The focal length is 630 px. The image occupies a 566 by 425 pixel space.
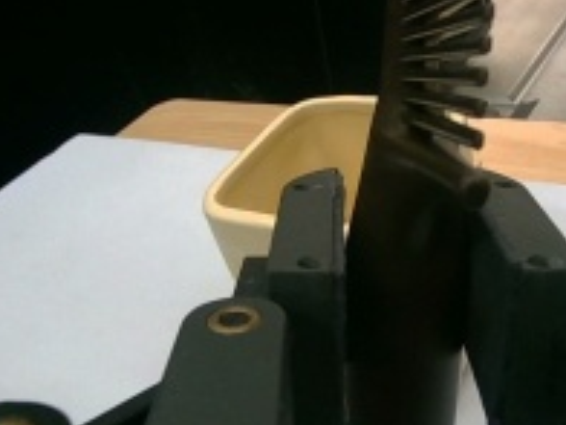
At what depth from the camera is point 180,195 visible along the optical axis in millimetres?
464

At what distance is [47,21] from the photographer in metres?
1.225

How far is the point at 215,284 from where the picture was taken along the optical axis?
37.3 centimetres

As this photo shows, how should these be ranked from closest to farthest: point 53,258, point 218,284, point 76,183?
1. point 218,284
2. point 53,258
3. point 76,183

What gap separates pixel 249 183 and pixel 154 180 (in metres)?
0.257

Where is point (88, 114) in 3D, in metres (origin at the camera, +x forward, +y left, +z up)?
(1.324, 0.388, 0.197)

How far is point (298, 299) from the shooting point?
0.079 metres

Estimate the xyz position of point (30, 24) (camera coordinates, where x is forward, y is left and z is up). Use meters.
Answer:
(1.198, 0.450, 0.337)

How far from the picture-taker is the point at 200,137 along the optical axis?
0.566m

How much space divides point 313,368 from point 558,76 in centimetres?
192.7

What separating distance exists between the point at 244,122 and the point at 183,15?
93.3cm

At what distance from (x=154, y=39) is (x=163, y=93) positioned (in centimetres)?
12.1

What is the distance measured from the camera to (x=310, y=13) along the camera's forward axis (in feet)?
4.470

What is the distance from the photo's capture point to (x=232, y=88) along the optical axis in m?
1.540

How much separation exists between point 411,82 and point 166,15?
140.8 centimetres

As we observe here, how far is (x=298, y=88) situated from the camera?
1.502 meters

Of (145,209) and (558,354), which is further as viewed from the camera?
(145,209)

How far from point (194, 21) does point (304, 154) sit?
1.237 meters

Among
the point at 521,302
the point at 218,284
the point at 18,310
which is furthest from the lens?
the point at 18,310

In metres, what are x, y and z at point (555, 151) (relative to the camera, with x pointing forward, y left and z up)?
(0.416, -0.188, 0.042)

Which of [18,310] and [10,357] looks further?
[18,310]

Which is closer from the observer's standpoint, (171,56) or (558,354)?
(558,354)

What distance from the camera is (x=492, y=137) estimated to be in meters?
0.453
